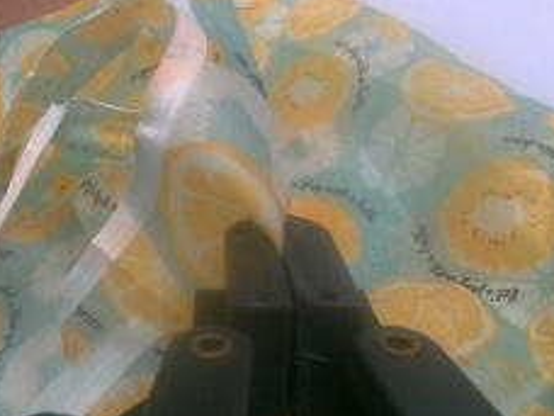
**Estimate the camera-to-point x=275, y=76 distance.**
~30.1 cm

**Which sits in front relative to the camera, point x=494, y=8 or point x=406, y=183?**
Point x=406, y=183

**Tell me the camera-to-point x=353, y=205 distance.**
~24.0 cm

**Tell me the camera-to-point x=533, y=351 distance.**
~18.4 cm

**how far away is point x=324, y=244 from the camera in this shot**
~10.0 cm

